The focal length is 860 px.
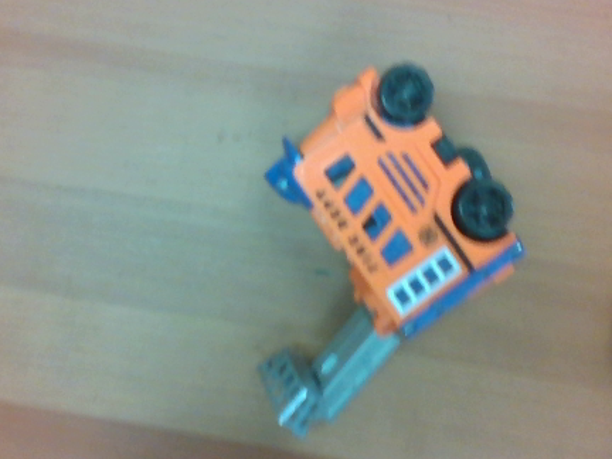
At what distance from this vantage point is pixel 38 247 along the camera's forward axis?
1.153 feet

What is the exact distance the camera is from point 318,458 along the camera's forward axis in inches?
13.88

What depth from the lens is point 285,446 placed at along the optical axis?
353mm

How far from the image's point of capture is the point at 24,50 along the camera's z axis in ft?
1.15

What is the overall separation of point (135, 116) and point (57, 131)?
33 mm

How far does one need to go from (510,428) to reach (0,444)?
208 mm

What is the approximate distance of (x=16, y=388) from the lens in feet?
1.15

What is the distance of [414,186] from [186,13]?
0.398 feet

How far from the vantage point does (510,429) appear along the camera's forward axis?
354 millimetres

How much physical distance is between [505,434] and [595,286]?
0.229ft

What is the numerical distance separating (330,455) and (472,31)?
18.2cm

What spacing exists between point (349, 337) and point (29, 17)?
0.19 m

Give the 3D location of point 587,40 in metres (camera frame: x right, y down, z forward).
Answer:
(0.113, -0.077, 0.354)

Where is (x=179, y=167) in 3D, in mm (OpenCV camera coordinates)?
(-52, -25, 349)

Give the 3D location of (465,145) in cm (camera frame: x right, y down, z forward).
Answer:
(6.5, -3.4, 35.2)

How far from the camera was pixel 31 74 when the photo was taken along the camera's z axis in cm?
35.2

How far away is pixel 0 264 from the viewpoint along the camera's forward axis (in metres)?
0.35

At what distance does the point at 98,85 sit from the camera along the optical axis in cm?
35.1
